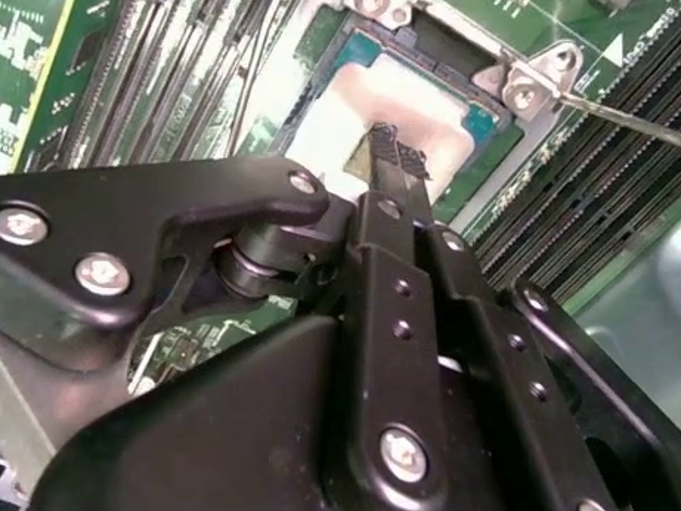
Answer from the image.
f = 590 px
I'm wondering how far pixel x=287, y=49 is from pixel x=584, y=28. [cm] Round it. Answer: 8
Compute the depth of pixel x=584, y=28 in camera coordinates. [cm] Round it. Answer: 14
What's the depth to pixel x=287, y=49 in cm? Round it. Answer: 15
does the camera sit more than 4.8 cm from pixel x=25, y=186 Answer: Yes.
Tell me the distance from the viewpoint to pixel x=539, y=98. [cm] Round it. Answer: 15
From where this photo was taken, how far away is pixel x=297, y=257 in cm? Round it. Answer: 11
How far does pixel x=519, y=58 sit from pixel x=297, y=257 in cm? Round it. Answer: 8
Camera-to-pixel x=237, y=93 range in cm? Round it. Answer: 16
